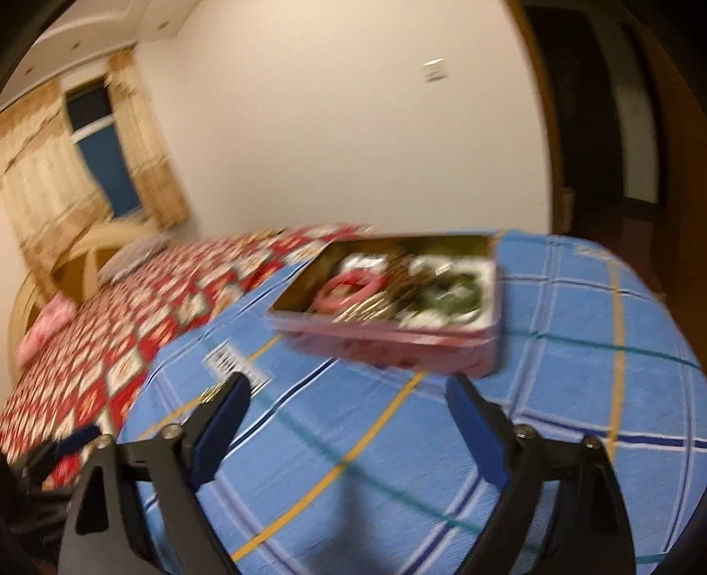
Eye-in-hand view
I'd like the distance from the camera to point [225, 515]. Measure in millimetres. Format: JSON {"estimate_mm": 129}
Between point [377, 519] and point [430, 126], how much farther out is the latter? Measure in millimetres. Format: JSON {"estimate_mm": 898}
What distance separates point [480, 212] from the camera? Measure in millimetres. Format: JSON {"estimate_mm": 1135}
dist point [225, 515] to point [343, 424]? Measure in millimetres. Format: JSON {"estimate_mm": 112}
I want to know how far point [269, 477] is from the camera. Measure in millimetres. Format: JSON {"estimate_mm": 154}
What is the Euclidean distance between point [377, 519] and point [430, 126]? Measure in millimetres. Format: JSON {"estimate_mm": 1343}
